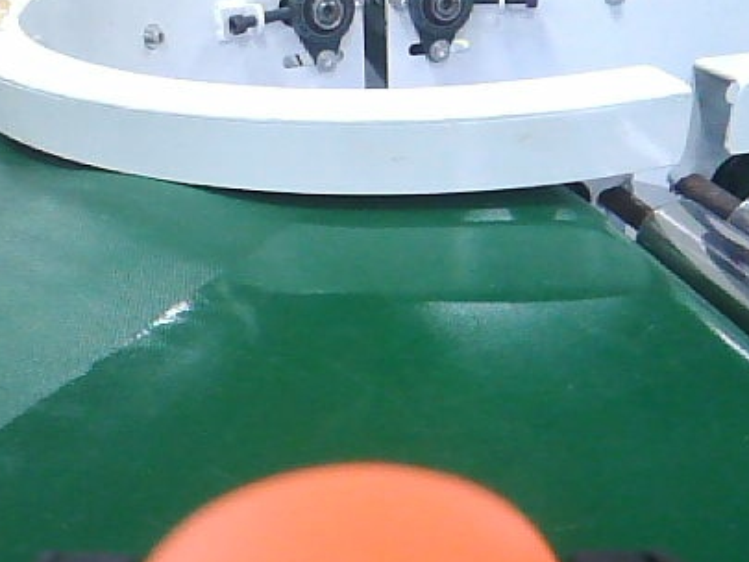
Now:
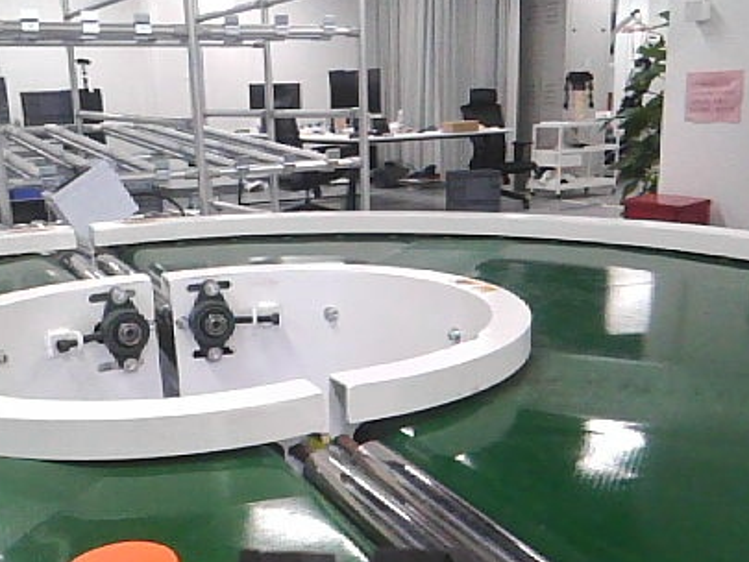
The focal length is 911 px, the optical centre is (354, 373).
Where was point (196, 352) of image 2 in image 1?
[415, 46]
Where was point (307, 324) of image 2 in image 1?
[577, 9]
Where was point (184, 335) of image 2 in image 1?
[399, 20]
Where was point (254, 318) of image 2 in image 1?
out of view
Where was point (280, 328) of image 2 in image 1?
[536, 13]
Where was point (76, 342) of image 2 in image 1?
[255, 21]
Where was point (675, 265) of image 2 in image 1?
out of view
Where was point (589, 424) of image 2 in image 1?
out of view
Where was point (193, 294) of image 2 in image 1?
out of view
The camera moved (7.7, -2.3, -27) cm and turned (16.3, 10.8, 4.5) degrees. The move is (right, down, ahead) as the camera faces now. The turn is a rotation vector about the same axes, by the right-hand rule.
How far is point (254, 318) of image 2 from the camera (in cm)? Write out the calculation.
Match in image 1: out of view, so can't triangulate
Estimated depth ~ 115.0 cm
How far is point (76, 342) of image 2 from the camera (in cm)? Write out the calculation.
Match in image 1: (255, 21)
Lens distortion: small
With the camera's turn undone = (255, 21) rotated by (-16.3, -10.8, -4.5) degrees = (70, 304)
Disparity in y = 304 - 342 = -38 px
Pixels from centre = 304 - 373 = -69 px
Depth = (focal length * move down - pixels from centre * move ahead) / disparity = (911 * (-2.3) - (-69) * (-27)) / (-38) = (-2095.3 - 1863) / (-38) = -3958.3 / (-38) = 104.2 cm
